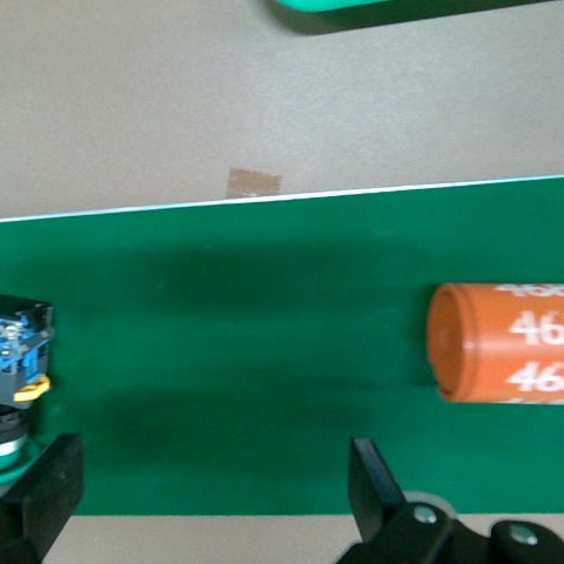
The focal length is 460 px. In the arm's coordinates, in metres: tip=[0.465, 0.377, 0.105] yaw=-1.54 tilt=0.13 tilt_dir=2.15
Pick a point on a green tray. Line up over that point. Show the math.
Green tray: at (237, 337)
Spot straight below the gripper: (235, 398)
Gap right in the picture ≈ 0.002 m
Gap up in the picture ≈ 0.029 m
Picture right, in the arm's axes = (cos(yaw), sin(yaw)) = (cos(-1.54), sin(-1.54)) = (0.031, -1.000)
Picture up, in the arm's axes = (-sin(yaw), cos(yaw)) = (1.000, 0.031)
Move = gap right · picture right + gap up · picture up = 0.002 · (0.031, -1.000) + 0.029 · (1.000, 0.031) = (0.029, -0.001) m
New position = tip + move = (0.465, 0.377) + (0.029, -0.001) = (0.494, 0.376) m
Length of the move = √(0.029² + (-0.001)²) = 0.029 m
Lined up already (within 0.02 m)? 0.029 ≥ 0.02, so no
